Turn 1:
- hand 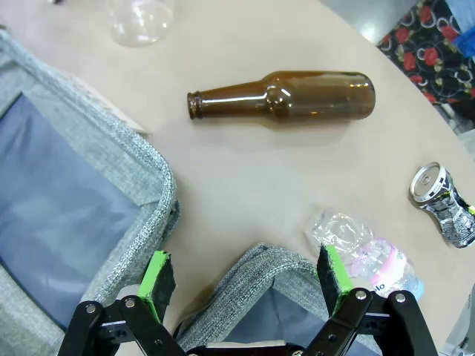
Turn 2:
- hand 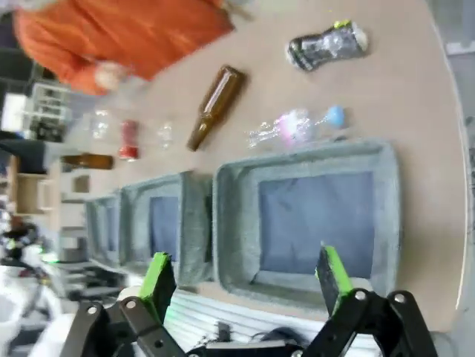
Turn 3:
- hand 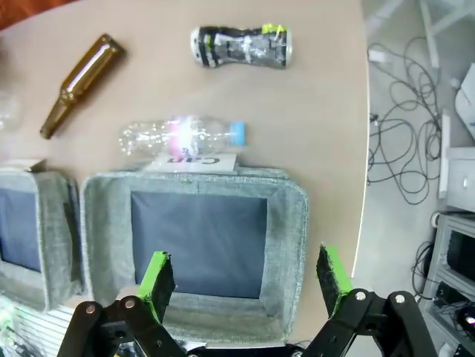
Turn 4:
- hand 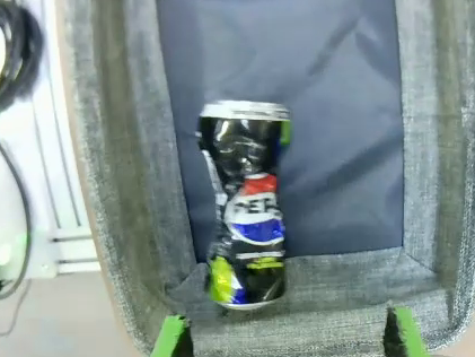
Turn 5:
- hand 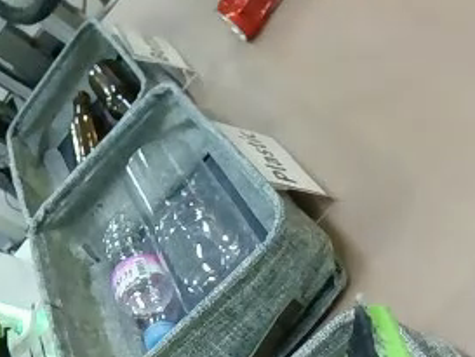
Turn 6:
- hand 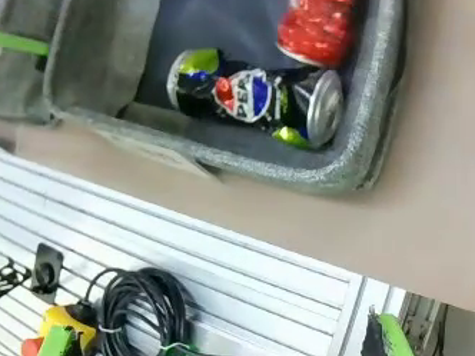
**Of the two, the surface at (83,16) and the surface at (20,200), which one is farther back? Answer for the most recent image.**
surface at (20,200)

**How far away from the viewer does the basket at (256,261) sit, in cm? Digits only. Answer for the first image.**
19.0

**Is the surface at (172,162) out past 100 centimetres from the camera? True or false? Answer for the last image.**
False

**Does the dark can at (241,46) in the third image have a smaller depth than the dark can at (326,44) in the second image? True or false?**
True

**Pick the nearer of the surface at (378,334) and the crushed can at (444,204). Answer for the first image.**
surface at (378,334)

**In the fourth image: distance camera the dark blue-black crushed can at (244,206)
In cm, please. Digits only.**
25.6

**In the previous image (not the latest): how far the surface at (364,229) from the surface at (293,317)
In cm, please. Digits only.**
9.3

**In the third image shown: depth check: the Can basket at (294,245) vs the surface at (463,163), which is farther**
surface at (463,163)

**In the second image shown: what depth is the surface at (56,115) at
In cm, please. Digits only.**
449.9

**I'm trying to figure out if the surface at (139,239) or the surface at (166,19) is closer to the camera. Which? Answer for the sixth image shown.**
surface at (166,19)

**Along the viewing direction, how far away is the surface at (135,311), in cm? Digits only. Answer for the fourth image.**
24.6

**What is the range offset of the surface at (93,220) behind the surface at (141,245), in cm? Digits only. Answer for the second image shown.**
19.6

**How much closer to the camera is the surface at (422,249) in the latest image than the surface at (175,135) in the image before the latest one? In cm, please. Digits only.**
30.4

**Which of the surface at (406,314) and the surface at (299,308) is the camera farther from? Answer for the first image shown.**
surface at (299,308)

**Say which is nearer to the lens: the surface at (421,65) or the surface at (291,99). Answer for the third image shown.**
surface at (291,99)

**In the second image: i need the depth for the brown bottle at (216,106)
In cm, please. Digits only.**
52.5

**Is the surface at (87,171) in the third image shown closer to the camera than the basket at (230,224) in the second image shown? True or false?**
True

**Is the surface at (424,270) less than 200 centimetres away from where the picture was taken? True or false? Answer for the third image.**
True

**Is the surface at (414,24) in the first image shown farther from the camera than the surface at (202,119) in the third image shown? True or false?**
True

